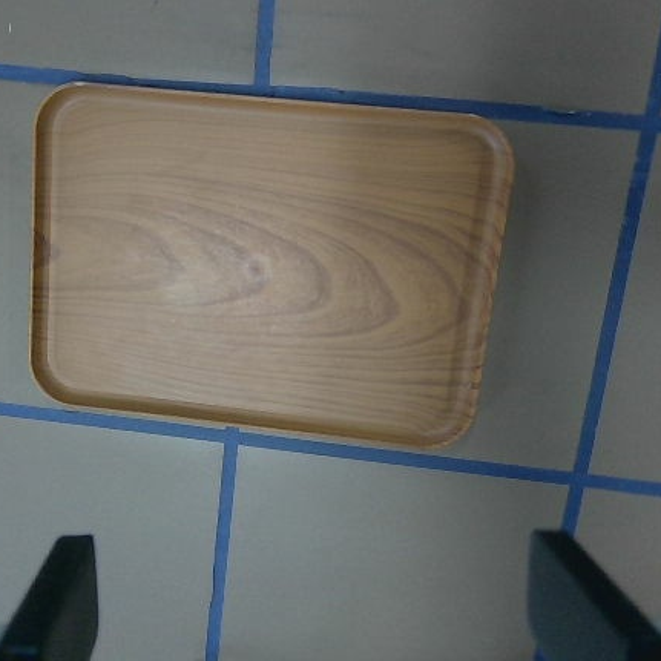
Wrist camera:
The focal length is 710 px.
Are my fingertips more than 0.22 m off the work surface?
yes
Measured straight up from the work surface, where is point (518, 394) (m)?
Its height is 0.000 m.
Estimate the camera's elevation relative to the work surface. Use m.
It's 0.470 m up.
